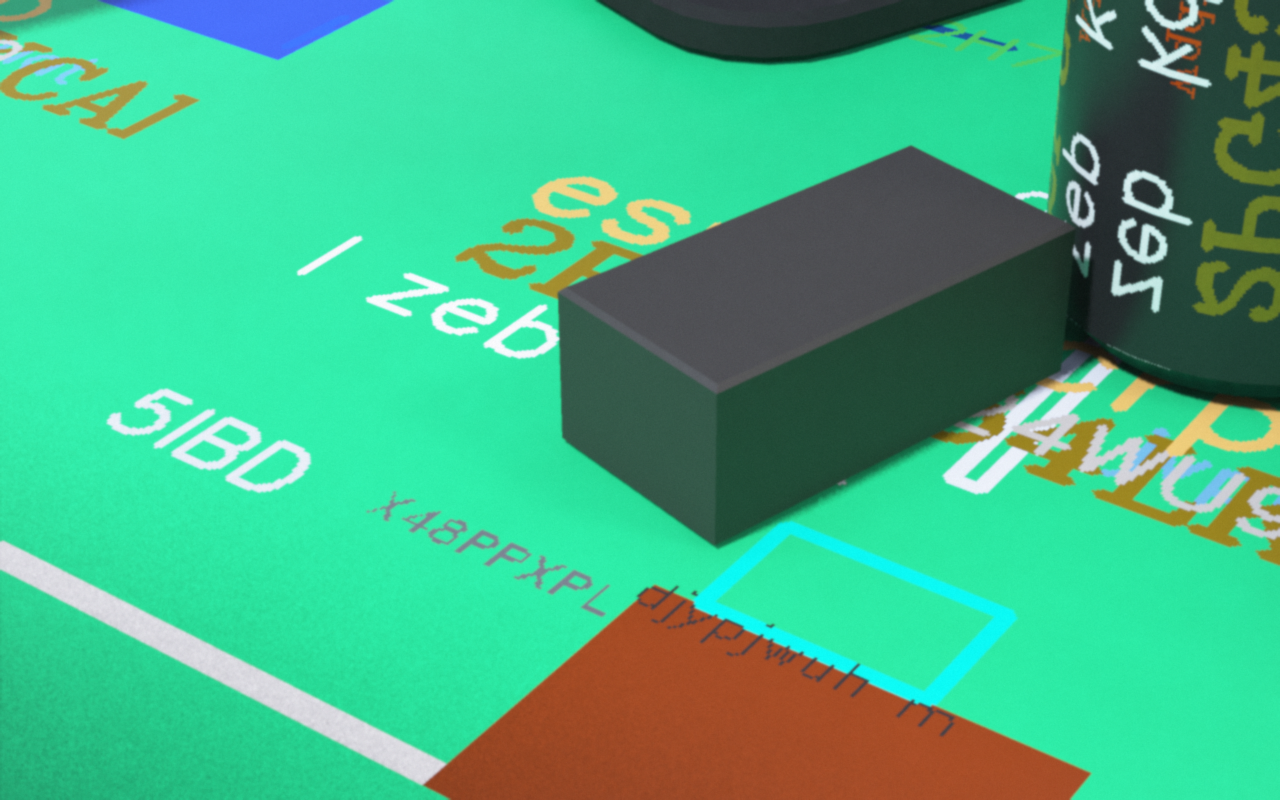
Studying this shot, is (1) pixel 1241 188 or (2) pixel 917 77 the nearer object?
(1) pixel 1241 188

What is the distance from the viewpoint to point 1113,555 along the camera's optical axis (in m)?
0.32

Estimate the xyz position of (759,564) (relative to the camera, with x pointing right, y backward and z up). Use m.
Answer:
(0.016, -0.315, -0.022)

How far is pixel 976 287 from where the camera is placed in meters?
0.33

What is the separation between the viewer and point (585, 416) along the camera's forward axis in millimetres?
331

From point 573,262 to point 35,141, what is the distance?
105 mm

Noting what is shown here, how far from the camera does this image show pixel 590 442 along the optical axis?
0.33 metres

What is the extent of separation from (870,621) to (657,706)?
3.2 centimetres

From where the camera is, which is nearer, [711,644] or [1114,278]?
[711,644]

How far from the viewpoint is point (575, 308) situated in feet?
1.06

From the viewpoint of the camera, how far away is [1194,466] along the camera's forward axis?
33.3 centimetres

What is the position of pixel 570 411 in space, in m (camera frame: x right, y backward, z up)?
(-0.010, -0.334, -0.002)

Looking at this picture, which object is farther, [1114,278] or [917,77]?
[917,77]

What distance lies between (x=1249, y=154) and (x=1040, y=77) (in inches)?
4.71

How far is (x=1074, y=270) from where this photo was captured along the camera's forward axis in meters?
0.35

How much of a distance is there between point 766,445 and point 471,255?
0.09 meters

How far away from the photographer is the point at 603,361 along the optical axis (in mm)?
322
